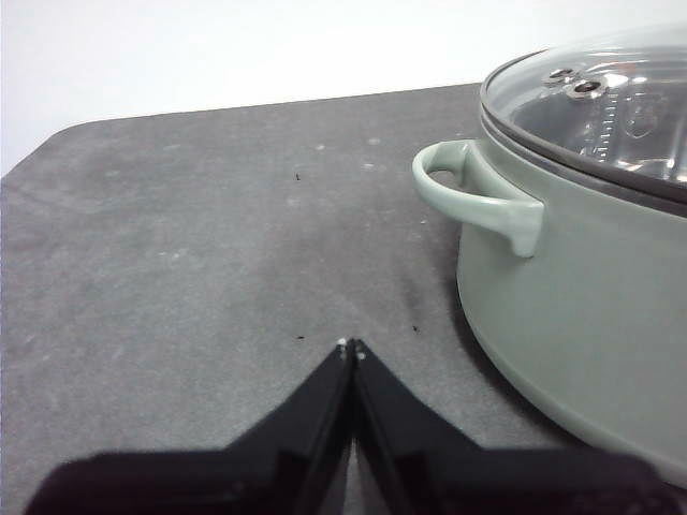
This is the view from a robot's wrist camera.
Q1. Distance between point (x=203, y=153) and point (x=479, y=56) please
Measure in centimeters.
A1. 43.8 centimeters

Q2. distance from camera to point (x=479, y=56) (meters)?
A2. 0.739 meters

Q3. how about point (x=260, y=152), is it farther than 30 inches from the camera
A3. No

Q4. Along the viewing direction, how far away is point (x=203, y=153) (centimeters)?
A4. 59.0 centimeters

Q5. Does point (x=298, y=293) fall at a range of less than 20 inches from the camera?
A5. Yes

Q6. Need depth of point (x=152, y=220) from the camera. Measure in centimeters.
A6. 45.7 centimeters

